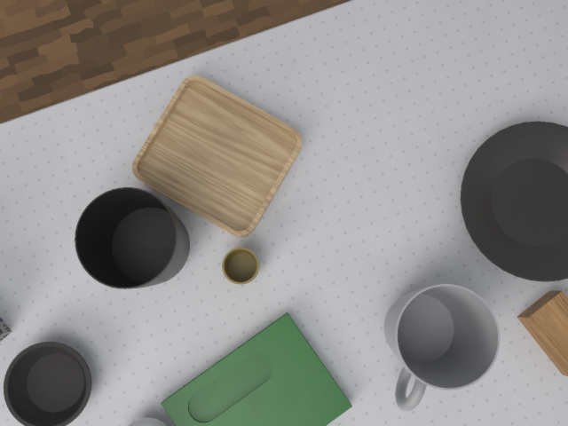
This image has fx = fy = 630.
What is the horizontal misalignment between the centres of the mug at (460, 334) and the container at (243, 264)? About 18 cm
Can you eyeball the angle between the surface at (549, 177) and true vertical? About 90 degrees
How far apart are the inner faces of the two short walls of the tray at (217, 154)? About 13 cm
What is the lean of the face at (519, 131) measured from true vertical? About 68 degrees
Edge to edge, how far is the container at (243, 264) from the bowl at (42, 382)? About 15 cm
